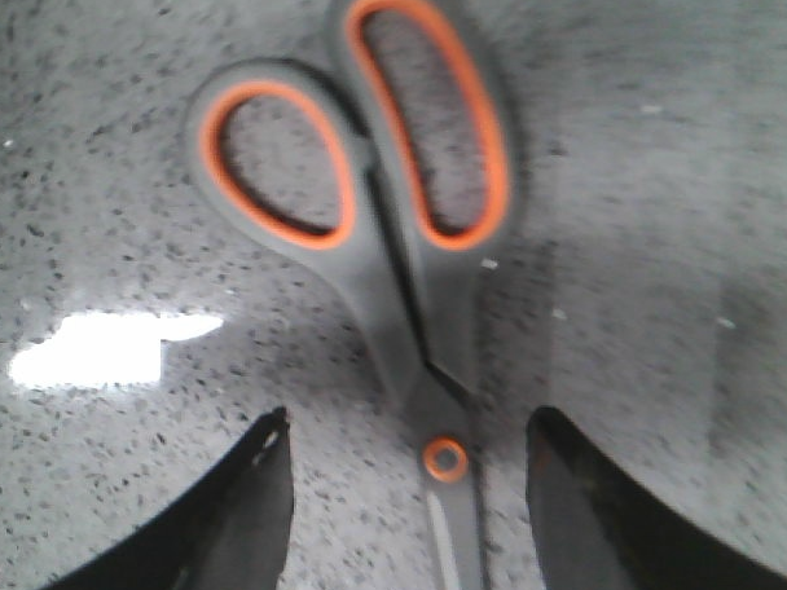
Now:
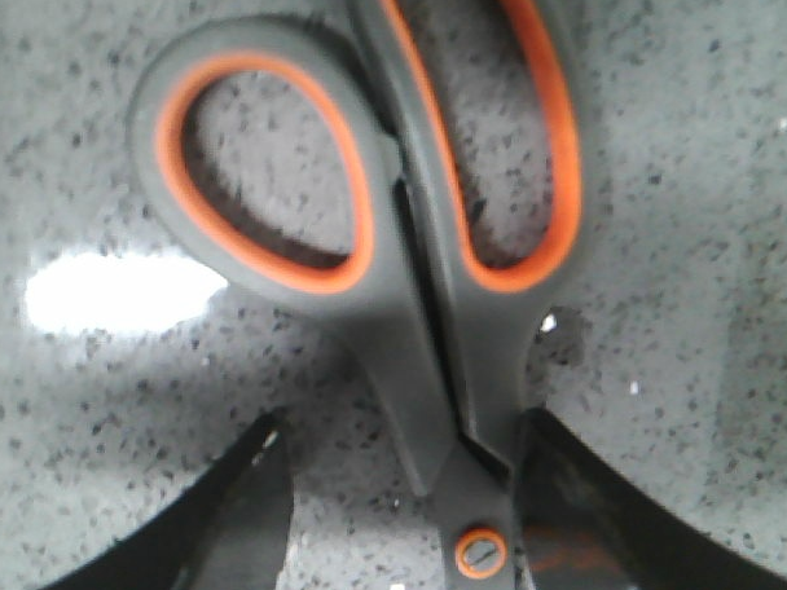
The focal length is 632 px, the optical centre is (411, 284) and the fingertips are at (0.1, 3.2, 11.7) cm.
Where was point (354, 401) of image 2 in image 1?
[342, 324]
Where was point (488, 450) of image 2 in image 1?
[449, 375]
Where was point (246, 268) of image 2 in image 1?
[263, 230]
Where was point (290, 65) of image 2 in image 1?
[292, 91]
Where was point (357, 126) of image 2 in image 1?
[339, 130]
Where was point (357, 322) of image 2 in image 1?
[343, 271]
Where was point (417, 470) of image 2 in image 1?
[393, 385]
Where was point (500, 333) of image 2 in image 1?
[453, 280]
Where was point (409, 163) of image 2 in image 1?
[378, 158]
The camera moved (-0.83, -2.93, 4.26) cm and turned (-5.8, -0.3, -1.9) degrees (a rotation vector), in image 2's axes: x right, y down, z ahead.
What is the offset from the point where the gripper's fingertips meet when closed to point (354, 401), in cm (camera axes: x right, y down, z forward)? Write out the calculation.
Match in image 1: (342, 324)
Lens distortion: small
With the camera's turn undone = (342, 324) rotated by (5.8, 0.3, 1.9) degrees = (345, 258)
Parallax in y = 258 - 401 = -143 px
Pixels from centre = 258 - 284 = -26 px
Depth = (focal length * move down - pixels from centre * move ahead) / parallax = (632 * (-2.93) - (-26) * 4.26) / (-143) = (-1851.76 - (-110.76)) / (-143) = -1741 / (-143) = 12.2 cm
Right of the camera = (x - centre x) * depth / focal length = (354 - 411) * 12.2 / 632 = -1.1 cm
Down from the camera = (y - centre y) * depth / focal length = (401 - 284) * 12.2 / 632 = 2.3 cm
From the fingertips = (right, down, depth) - fingertips = (-1.1, 2.3, 12.2) - (0.1, 3.2, 11.7) = (-1.2, -0.9, 0.5) cm
Is that point where the fingertips would close? maybe
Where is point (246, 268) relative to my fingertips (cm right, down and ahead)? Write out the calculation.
Match in image 1: (263, 230)
Lens distortion: small
With the camera's turn undone = (263, 230) rotated by (5.8, 0.3, 1.9) degrees = (267, 160)
Parallax in y = 160 - 268 = -108 px
Pixels from centre = 160 - 284 = -124 px
Depth = (focal length * move down - pixels from centre * move ahead) / parallax = (632 * (-2.93) - (-124) * 4.26) / (-108) = (-1851.76 - (-528.24)) / (-108) = -1323.52 / (-108) = 12.3 cm
Right of the camera = (x - centre x) * depth / focal length = (246 - 411) * 12.3 / 632 = -3.2 cm
Down from the camera = (y - centre y) * depth / focal length = (268 - 284) * 12.3 / 632 = -0.3 cm
From the fingertips = (right, down, depth) - fingertips = (-3.2, -0.3, 12.3) - (0.1, 3.2, 11.7) = (-3.3, -3.5, 0.6) cm
Is that point where the fingertips would close? no
